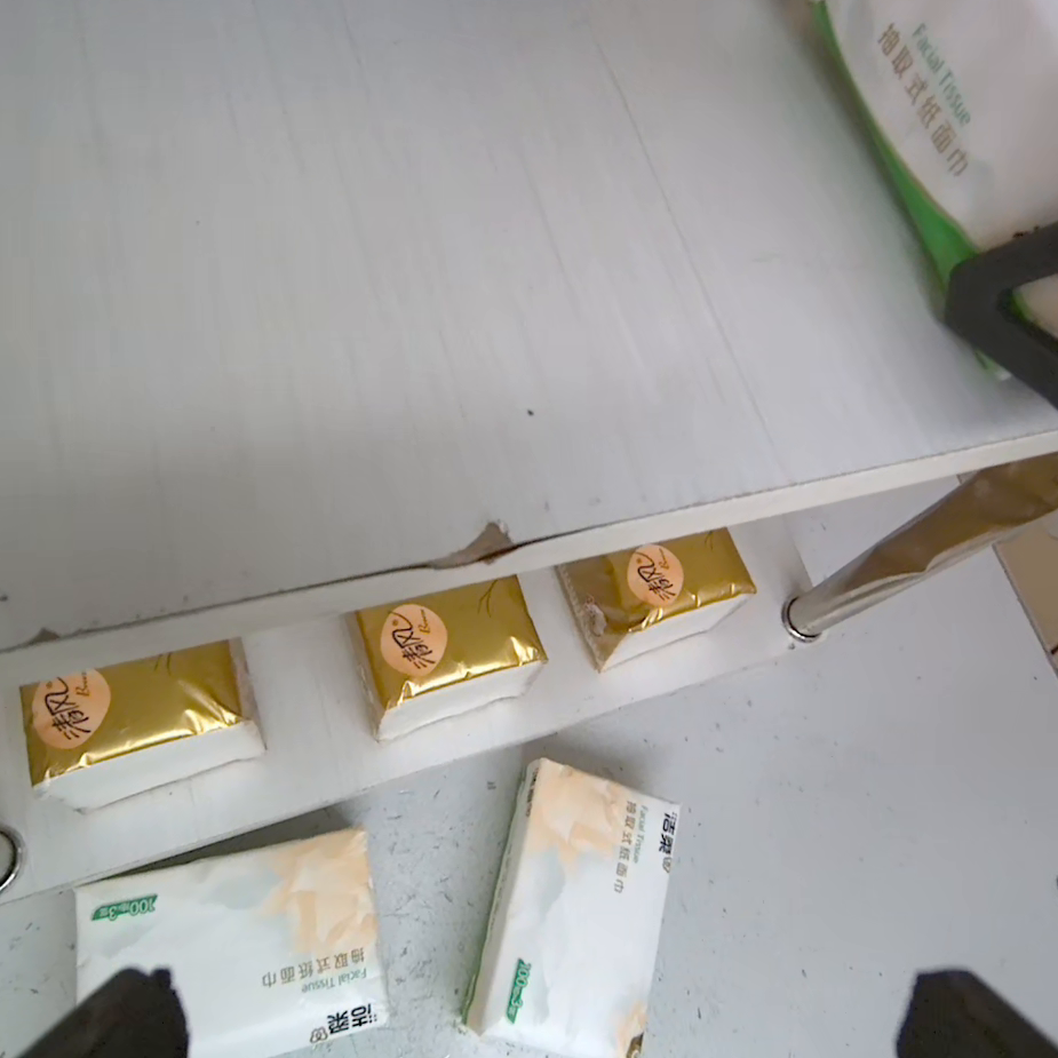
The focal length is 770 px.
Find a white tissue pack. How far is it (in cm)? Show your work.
Pixel: (575, 917)
Endpoints: (495, 894), (659, 935)
Size in the image = √((659 - 495)² + (935 - 894)²) = 169 px
Physical size ≈ 9.2 cm
Depth = focal length · physical size / size in the image = 770 · 9.2 / 169 = 41.9 cm
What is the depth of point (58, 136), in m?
0.150
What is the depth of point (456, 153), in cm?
17.8
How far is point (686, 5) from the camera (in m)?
0.226
